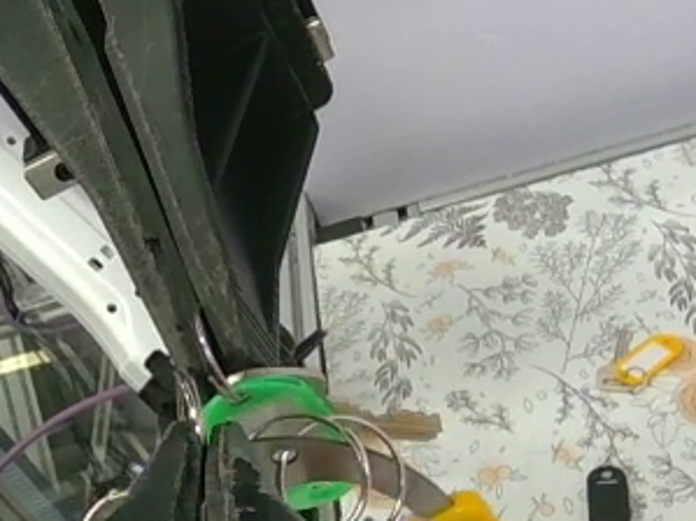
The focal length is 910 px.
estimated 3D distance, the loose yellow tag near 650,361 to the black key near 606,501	4.3 inches.
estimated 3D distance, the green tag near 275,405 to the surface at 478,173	27.7 inches.
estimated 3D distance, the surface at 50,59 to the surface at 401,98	25.2 inches.
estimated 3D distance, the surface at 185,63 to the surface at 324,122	25.2 inches.
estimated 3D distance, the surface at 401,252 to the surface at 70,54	23.5 inches.
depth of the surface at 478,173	33.1 inches.
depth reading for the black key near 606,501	21.0 inches.
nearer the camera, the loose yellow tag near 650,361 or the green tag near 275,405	The green tag.
